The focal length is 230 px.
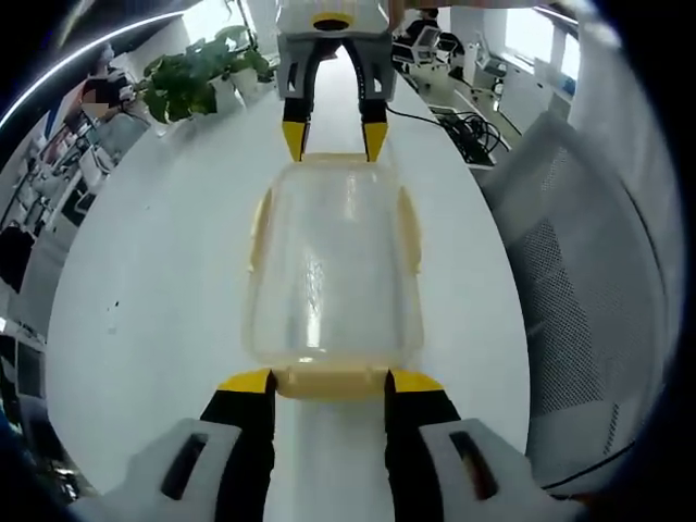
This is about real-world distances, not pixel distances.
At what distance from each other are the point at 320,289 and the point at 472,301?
0.16 meters

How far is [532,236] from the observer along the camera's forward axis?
223 mm

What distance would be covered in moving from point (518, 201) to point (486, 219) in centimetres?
5.9

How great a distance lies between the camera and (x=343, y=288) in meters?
0.18

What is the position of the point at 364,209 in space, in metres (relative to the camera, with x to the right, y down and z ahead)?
(0.021, -0.050, 0.207)

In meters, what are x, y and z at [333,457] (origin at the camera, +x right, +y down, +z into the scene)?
(-0.008, 0.179, 0.157)

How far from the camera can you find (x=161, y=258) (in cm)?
28.7

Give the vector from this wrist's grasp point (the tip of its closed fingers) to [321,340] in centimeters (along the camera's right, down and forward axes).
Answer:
(-1.3, 0.6, 3.9)

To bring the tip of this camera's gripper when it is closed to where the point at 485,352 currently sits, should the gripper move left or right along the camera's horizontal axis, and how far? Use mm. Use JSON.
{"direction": "right", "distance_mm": 147}

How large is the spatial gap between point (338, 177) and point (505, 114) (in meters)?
3.00

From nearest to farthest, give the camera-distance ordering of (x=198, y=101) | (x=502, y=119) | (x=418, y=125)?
(x=418, y=125)
(x=198, y=101)
(x=502, y=119)

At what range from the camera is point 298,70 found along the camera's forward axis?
0.460ft

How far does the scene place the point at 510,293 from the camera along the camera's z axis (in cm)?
20.8

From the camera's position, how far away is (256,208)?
302 millimetres

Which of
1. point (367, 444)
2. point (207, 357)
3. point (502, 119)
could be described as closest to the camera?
point (367, 444)

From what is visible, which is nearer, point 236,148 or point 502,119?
point 236,148

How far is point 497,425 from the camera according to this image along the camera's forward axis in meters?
0.15

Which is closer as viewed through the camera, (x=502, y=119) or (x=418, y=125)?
(x=418, y=125)

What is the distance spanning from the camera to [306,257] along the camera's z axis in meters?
0.19

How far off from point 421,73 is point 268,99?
10.201ft

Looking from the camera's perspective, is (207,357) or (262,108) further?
(262,108)

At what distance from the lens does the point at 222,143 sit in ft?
1.38

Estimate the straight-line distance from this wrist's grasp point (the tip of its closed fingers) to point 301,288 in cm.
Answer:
7.1

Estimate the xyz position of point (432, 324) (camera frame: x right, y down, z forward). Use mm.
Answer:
(88, 59, 208)

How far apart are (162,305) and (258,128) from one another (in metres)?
0.40

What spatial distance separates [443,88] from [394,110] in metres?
2.80

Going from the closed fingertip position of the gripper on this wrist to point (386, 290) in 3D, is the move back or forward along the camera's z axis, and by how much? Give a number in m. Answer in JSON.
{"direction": "forward", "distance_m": 0.058}
